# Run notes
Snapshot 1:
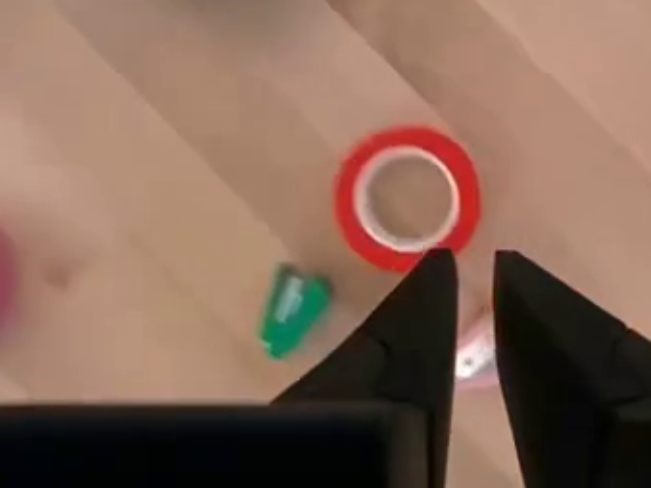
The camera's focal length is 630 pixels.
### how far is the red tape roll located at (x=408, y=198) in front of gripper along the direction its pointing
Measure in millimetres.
Approx. 167 mm

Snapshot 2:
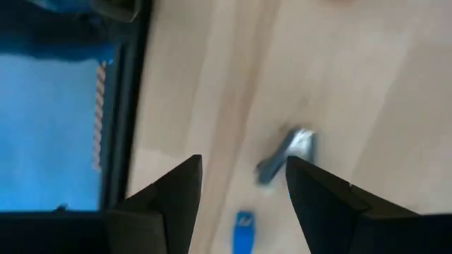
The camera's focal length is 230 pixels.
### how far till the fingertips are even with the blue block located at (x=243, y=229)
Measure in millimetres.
Approx. 56 mm

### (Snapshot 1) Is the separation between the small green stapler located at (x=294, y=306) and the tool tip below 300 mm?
Yes

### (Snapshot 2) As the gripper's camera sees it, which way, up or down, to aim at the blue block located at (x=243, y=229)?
Down

